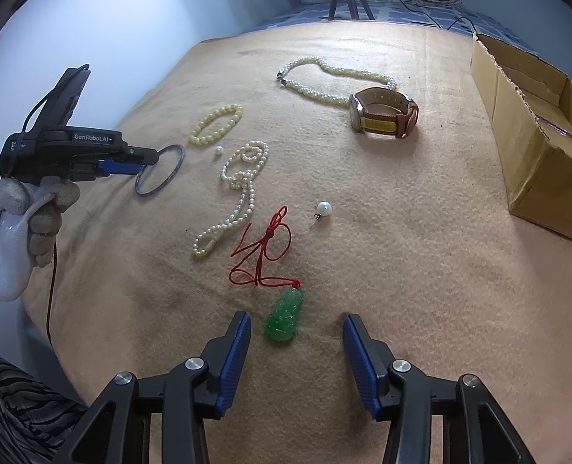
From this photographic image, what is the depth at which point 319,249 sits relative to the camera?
141mm

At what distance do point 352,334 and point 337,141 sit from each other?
0.144 meters

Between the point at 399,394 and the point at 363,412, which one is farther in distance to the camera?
the point at 363,412

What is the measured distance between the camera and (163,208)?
0.203m

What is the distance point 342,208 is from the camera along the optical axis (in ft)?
0.494

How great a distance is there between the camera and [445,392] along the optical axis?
0.056 m

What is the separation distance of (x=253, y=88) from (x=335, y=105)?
0.124 metres

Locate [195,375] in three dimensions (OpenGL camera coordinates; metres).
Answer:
(-0.030, -0.046, -0.067)

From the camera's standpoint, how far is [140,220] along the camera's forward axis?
207mm

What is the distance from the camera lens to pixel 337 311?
0.121m

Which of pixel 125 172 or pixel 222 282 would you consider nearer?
pixel 222 282

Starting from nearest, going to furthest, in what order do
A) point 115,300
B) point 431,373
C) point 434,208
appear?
point 431,373
point 434,208
point 115,300

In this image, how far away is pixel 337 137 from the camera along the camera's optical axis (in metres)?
0.185

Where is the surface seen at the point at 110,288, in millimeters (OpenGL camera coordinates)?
(-162, -48, -180)

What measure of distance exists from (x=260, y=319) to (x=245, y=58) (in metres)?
0.432

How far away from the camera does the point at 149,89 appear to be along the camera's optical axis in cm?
45.2

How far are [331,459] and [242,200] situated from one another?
0.172m

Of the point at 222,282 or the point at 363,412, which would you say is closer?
the point at 363,412

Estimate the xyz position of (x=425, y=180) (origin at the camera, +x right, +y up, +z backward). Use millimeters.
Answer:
(93, 36, -144)

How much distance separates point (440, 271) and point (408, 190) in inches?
2.24

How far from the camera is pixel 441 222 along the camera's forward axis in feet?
0.418

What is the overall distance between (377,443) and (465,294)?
0.091 m

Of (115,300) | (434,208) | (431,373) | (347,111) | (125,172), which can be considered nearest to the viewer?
(431,373)
